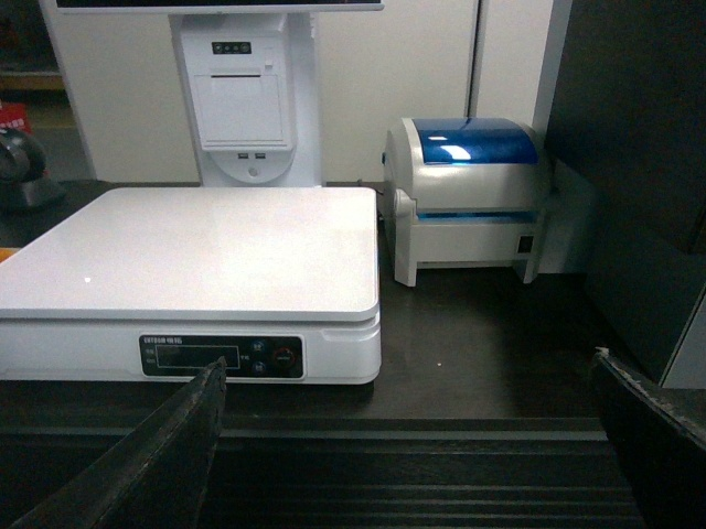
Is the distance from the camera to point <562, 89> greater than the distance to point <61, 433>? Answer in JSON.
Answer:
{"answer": true}
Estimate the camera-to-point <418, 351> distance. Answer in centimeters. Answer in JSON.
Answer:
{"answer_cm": 44.1}
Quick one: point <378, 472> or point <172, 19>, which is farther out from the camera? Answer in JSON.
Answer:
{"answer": "point <172, 19>"}
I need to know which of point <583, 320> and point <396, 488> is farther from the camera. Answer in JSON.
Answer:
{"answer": "point <583, 320>"}
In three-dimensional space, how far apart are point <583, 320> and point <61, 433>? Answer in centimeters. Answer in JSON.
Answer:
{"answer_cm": 50.8}
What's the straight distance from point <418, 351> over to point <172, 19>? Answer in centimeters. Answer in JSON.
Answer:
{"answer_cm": 49.0}
